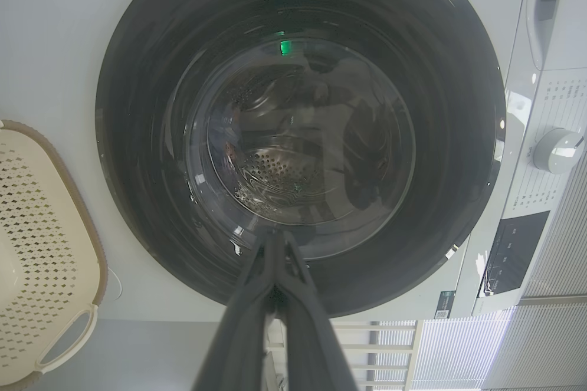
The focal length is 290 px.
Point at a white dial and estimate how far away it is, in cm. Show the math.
Pixel: (559, 148)
Edge pixels: (551, 172), (566, 129)
Span in the image = √((566 - 551)² + (172 - 129)²) = 46 px
Actual span ≈ 5.3 cm
Depth = focal length × actual span / span in the image = 290 × 5.3 / 46 = 33.4 cm
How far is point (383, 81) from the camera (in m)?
0.333
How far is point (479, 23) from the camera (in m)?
0.268
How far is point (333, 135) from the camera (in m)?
0.387
